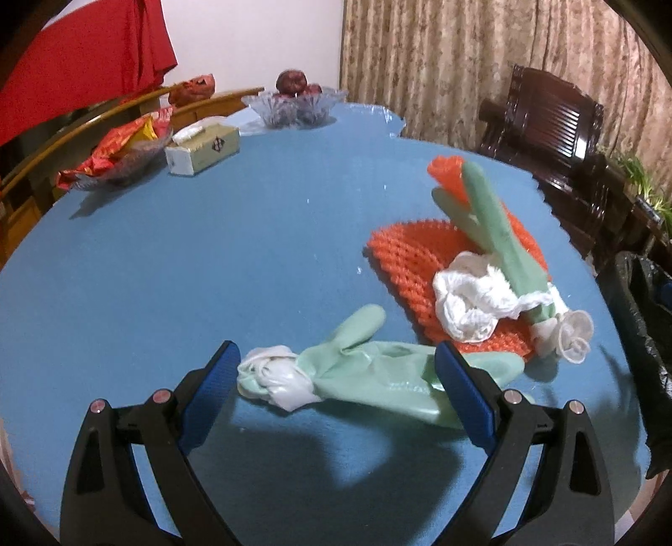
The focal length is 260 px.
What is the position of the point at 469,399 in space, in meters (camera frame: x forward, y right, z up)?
(0.075, 0.046, -0.043)

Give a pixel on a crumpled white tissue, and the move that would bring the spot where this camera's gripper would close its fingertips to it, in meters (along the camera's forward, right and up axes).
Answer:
[466,298], offset (0.005, 0.074, 0.022)

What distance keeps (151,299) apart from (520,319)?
28.9 centimetres

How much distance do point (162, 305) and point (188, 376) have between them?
135 mm

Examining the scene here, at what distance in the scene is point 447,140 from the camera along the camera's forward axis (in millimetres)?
1838

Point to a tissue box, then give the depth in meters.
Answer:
(202, 147), 0.344 meters

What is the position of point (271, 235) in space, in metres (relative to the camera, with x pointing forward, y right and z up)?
(0.240, -0.063, 0.039)

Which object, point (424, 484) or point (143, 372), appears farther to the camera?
point (143, 372)

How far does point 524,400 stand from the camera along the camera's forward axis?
61mm

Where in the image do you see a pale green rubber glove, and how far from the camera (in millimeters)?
[370, 374], 117 millimeters

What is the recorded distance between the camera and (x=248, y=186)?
12.49 inches

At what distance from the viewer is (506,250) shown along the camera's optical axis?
0.421 ft

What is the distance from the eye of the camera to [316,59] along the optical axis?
1664 mm

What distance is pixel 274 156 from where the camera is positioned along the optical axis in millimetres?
395

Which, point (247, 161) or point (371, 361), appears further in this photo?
point (247, 161)

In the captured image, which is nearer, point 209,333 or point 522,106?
point 209,333

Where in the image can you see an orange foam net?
(416, 261)

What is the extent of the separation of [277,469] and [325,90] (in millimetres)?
806

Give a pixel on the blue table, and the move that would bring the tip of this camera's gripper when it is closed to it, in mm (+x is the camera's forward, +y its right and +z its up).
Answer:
[189, 261], offset (86, -140, 49)

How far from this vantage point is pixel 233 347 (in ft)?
0.354

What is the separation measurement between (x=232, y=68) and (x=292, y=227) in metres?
1.754

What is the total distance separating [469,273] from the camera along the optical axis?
0.492 feet
